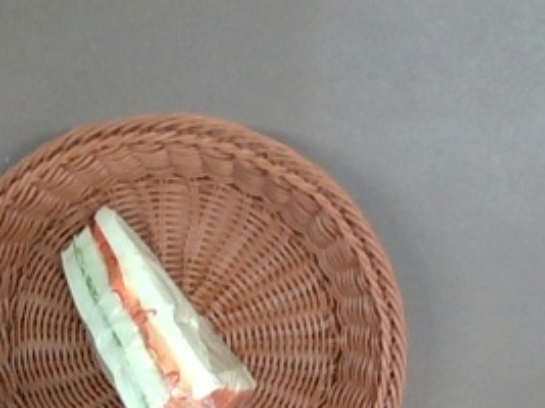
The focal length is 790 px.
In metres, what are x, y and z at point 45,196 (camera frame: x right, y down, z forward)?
(-0.141, -0.004, 0.492)

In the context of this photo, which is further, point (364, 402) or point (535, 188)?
point (535, 188)

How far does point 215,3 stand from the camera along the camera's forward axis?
522mm

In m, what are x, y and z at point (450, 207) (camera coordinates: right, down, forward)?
(0.118, 0.003, 0.536)

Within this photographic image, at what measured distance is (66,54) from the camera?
0.52 metres

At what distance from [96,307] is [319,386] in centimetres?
16.3

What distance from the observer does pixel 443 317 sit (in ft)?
1.77

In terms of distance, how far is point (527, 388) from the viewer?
1.794 ft

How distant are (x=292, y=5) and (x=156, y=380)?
0.25 metres

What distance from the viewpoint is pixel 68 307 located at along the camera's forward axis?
0.51 m

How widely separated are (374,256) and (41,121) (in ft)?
0.76

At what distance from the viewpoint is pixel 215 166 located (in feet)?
1.64

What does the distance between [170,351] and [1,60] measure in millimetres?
229

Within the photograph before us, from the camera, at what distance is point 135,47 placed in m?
0.52

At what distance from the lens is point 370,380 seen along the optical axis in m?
0.50

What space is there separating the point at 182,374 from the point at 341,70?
0.23 m

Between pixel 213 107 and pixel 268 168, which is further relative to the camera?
pixel 213 107

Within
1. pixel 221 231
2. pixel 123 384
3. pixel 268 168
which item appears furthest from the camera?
pixel 221 231

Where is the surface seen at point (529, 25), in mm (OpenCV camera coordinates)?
(163, -112, 530)

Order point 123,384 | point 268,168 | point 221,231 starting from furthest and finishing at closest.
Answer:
point 221,231, point 268,168, point 123,384

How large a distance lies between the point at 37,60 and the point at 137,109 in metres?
0.07

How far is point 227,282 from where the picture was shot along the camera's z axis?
0.52 meters

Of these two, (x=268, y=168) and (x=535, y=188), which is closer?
(x=268, y=168)
